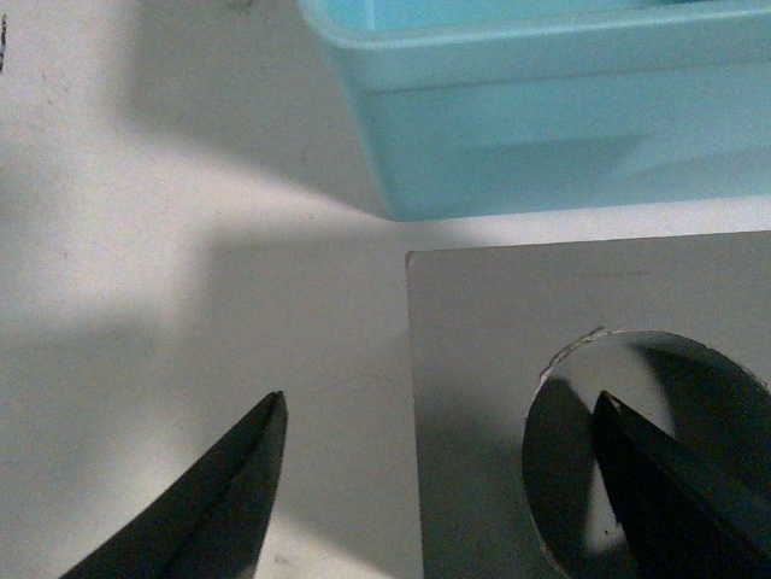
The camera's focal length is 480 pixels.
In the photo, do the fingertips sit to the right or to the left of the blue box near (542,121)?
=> Left
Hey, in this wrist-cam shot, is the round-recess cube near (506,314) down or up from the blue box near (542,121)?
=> Down
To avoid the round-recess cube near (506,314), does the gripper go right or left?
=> Left
